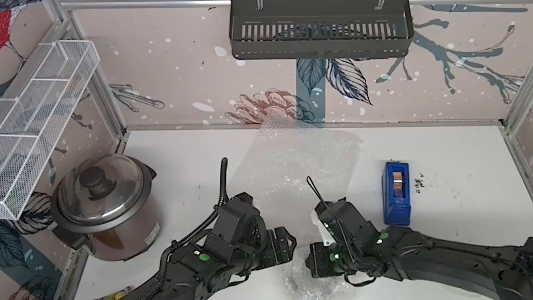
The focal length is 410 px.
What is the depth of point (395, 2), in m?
0.936
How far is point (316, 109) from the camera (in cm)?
124.3
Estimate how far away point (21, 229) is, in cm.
85.6
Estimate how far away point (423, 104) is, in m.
1.231
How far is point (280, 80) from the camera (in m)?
1.159
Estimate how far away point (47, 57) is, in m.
0.885
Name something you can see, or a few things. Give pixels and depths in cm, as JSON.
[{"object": "black hanging wire basket", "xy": [280, 31], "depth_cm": 108.3}, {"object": "steel rice cooker", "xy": [106, 205], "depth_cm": 86.6}]
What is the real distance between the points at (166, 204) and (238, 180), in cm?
19.8
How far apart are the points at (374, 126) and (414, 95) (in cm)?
14.9
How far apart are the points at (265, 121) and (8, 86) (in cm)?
63.8
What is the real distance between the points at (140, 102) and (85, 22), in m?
0.272
